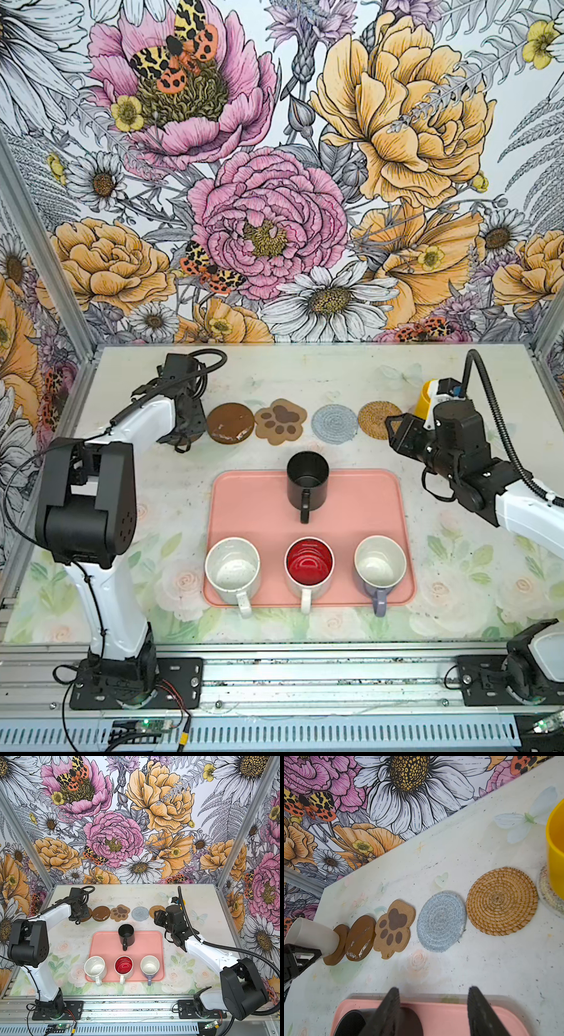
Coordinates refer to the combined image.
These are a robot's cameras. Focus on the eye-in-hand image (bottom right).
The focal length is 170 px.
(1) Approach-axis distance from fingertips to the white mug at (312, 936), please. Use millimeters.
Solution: approximately 268mm
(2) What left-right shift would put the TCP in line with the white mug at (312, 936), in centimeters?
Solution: 28.7cm to the left
